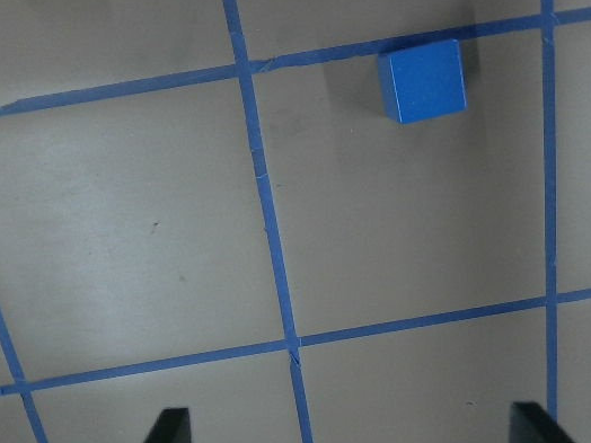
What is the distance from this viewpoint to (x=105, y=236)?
1.442ft

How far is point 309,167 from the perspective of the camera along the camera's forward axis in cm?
42.9

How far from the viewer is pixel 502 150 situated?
0.431 m

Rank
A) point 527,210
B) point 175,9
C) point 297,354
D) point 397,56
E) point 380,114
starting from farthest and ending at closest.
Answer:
1. point 297,354
2. point 527,210
3. point 380,114
4. point 175,9
5. point 397,56

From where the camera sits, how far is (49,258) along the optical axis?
443mm

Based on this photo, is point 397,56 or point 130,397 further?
point 130,397

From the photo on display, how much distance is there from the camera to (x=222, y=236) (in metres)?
0.443

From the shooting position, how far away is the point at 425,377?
0.489 metres

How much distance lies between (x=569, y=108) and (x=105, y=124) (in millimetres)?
372

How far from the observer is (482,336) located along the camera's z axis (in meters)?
0.479

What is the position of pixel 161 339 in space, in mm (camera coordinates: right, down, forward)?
(-119, 105, 468)

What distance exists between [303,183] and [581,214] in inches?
9.56

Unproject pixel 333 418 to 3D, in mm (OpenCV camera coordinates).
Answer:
(36, 189, 498)

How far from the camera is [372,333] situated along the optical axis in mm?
474

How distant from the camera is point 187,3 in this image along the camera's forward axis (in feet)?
1.286

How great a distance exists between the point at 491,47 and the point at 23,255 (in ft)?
1.361

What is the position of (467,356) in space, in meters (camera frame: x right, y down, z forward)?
(0.160, 0.126, 0.485)

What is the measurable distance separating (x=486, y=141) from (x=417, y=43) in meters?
0.098

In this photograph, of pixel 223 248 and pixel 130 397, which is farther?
pixel 130 397

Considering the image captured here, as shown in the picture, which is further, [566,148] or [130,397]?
[130,397]

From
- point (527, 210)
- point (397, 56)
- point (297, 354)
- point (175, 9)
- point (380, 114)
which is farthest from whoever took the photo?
point (297, 354)

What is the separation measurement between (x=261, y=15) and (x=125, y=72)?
0.112 metres

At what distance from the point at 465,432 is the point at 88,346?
0.365 meters
